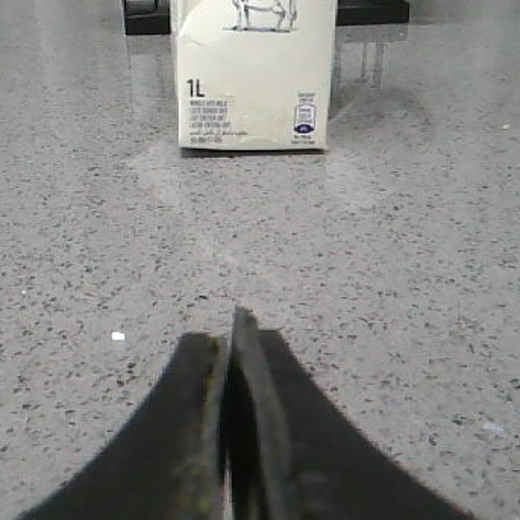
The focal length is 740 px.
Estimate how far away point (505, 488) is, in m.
0.18
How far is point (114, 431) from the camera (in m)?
0.20
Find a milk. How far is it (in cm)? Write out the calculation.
Position in the image: (252, 31)
Endpoints: (170, 15), (335, 15)
Size in pixels = 335 - 170 = 165 px
True size ≈ 7.4 cm
Depth = focal length × true size / size in pixels = 740 × 7.4 / 165 = 33.2 cm
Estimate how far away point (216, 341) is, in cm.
11.4
